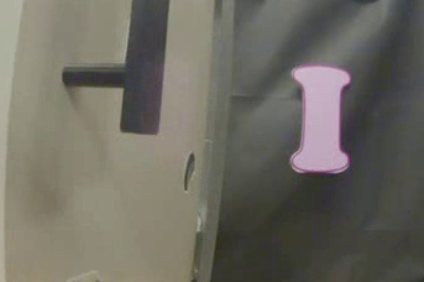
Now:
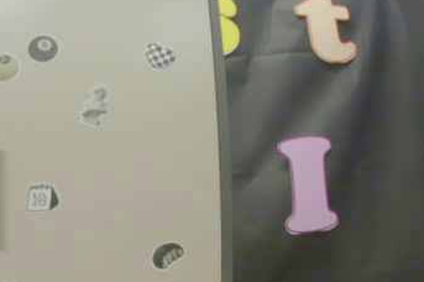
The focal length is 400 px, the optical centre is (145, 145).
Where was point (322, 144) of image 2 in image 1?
[341, 77]
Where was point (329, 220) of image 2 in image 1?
[339, 162]
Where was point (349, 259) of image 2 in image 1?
[354, 209]
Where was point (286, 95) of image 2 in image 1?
[306, 21]
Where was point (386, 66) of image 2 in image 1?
[417, 9]
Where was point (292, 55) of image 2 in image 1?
out of view
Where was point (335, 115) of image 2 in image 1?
[358, 50]
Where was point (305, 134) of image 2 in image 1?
[324, 63]
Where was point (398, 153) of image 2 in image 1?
[421, 101]
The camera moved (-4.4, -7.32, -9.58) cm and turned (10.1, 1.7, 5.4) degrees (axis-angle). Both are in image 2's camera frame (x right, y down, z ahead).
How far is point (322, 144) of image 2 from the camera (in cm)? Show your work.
In image 1: (341, 77)
Lens distortion: too large to triangulate
Depth: about 103.6 cm
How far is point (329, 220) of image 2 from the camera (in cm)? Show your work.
In image 1: (339, 162)
Lens distortion: too large to triangulate
Depth: about 100.0 cm
